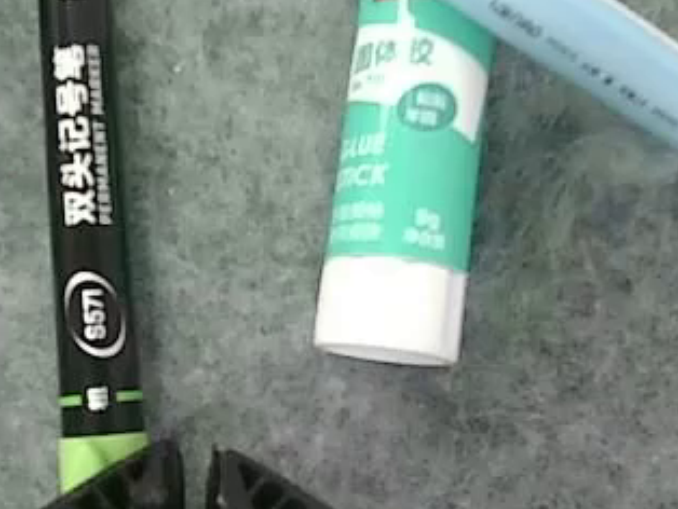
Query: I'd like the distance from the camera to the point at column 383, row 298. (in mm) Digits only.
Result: 125
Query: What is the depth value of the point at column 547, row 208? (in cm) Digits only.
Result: 15.3
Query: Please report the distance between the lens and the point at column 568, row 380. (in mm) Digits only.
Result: 149
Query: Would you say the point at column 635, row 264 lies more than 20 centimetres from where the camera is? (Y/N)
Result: N.
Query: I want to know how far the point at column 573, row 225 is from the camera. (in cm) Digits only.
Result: 15.3
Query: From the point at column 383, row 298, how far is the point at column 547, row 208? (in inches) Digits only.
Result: 1.6
